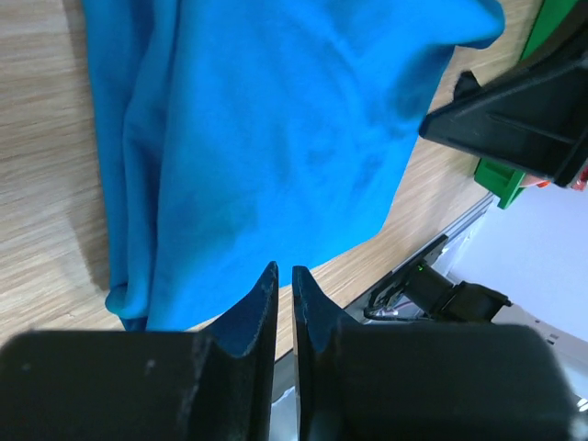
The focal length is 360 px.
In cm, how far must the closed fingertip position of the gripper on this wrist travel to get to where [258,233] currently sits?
4.3

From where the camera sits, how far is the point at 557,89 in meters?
0.196

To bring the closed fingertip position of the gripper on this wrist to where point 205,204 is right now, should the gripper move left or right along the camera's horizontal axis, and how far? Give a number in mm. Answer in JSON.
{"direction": "left", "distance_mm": 34}

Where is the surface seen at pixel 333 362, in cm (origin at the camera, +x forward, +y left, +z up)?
(4.1, -0.4, -1.6)

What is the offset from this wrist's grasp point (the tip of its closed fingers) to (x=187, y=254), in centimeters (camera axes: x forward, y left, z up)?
(1.1, 4.4, 0.4)

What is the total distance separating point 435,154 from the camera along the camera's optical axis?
373 millimetres

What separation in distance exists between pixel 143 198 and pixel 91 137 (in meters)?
0.028

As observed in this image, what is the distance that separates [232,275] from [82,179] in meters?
0.086

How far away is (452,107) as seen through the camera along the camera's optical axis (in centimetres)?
20.7

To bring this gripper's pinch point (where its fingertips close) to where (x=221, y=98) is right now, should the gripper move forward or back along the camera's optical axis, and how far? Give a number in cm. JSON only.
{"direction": "back", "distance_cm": 2.2}

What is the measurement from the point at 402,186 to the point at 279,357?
23.5cm

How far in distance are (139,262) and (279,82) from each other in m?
0.096

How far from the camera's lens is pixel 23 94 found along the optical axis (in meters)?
0.107

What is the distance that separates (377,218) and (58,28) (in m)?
0.241

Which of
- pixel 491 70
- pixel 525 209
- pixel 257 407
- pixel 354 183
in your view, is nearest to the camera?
pixel 257 407

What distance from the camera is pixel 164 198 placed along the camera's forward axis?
0.138 meters

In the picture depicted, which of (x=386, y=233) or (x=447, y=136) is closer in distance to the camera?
(x=447, y=136)

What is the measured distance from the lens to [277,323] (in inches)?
13.95

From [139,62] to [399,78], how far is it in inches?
5.64

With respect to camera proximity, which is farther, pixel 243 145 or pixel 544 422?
pixel 243 145

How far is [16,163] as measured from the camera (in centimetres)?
11.7

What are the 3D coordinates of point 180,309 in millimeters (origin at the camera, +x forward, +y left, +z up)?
(177, 56, -43)

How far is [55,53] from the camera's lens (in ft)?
0.352

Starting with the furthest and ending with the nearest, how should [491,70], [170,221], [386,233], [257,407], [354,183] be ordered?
1. [386,233]
2. [491,70]
3. [354,183]
4. [170,221]
5. [257,407]

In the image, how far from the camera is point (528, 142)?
0.211 meters

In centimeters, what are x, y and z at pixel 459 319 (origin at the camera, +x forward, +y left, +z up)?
(49.7, -22.9, -13.4)

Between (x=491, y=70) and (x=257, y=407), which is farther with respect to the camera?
(x=491, y=70)
